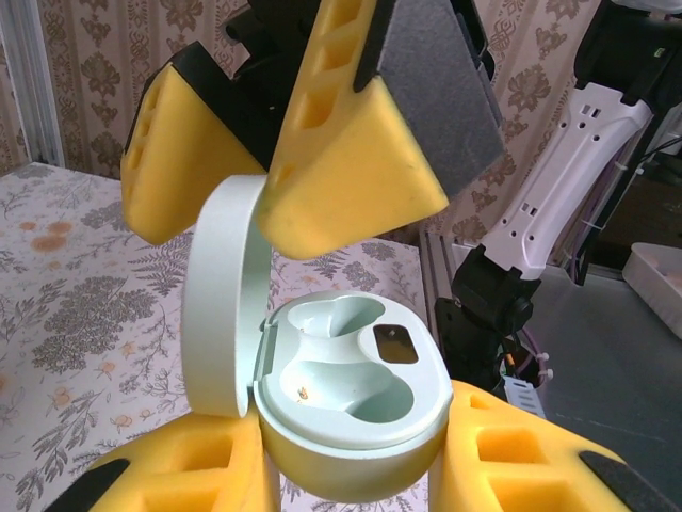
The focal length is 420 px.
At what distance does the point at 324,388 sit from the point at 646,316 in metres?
0.829

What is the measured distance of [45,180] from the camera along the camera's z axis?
68.7cm

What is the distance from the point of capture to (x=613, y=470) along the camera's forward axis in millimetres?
58

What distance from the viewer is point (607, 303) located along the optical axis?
2.386ft

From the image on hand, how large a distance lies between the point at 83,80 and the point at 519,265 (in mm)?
767

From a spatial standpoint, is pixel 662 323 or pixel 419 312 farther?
pixel 662 323

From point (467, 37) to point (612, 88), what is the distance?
14.44 inches

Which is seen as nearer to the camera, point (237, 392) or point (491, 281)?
point (237, 392)

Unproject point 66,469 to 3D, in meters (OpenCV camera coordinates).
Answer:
(-0.226, 0.173, 0.333)

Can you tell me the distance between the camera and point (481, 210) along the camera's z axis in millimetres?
780

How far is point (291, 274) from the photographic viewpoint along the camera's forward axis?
61.2cm

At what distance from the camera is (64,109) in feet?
2.455

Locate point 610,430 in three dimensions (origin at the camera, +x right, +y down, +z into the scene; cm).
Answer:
(31.4, 20.6, 48.6)

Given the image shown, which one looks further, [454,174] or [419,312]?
[419,312]

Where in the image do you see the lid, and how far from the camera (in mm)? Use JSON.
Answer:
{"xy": [222, 309], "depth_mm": 68}

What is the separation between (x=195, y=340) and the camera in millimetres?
68

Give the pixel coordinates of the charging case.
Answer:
[352, 411]

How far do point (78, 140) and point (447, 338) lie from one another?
2.476 ft

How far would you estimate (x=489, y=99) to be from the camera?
0.115m
